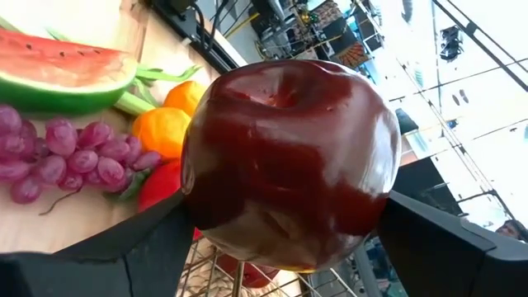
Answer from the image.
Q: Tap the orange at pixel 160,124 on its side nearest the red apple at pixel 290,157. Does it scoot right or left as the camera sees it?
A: left
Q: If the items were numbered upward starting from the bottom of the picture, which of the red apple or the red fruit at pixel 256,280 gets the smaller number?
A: the red fruit
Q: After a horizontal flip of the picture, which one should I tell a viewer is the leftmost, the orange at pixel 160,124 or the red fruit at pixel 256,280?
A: the red fruit
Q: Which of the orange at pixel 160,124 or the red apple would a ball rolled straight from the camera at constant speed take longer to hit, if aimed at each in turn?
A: the orange
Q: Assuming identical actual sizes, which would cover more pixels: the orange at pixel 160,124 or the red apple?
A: the red apple
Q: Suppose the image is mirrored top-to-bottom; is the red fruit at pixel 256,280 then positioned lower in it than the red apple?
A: no
